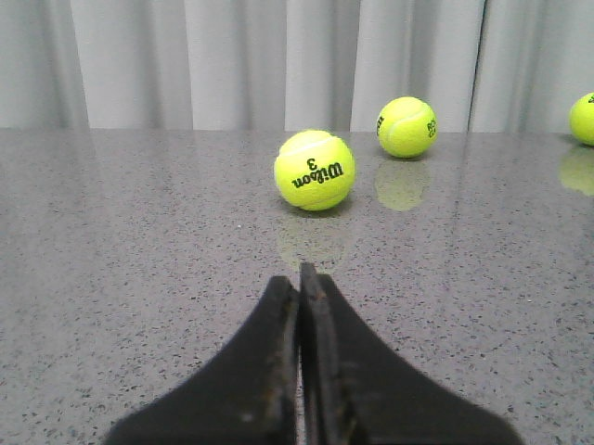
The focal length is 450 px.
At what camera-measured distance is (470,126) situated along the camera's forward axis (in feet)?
2.10

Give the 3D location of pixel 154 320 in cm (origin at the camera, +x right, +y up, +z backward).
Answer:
(-8.0, -6.6, -25.5)

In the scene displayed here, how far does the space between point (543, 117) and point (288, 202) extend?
439 mm

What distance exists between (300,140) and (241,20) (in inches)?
12.15

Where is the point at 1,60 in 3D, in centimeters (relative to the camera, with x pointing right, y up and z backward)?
(-40.4, 19.3, -62.4)

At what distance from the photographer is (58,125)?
0.68 metres

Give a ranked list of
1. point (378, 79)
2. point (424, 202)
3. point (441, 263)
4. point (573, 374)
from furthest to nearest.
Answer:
point (378, 79) → point (424, 202) → point (441, 263) → point (573, 374)

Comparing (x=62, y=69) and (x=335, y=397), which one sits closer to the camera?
(x=335, y=397)

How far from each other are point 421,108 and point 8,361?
1.401 ft

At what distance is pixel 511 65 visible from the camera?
600 millimetres

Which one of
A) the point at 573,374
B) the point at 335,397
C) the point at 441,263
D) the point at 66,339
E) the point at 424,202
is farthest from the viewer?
the point at 424,202

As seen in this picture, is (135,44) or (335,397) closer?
(335,397)

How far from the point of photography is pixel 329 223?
1.208 feet

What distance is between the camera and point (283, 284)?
0.11 metres

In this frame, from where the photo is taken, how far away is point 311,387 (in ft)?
0.33

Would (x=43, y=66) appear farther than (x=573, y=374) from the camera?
Yes

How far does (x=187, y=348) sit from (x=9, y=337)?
0.10 meters

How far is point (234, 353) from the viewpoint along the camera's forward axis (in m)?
0.08

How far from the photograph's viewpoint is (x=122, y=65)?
24.70 inches

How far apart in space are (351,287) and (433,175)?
22.9cm

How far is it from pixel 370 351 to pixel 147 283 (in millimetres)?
238

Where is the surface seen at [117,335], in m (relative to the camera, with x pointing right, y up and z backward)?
(-0.096, -0.071, -0.245)

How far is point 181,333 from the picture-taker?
245 millimetres
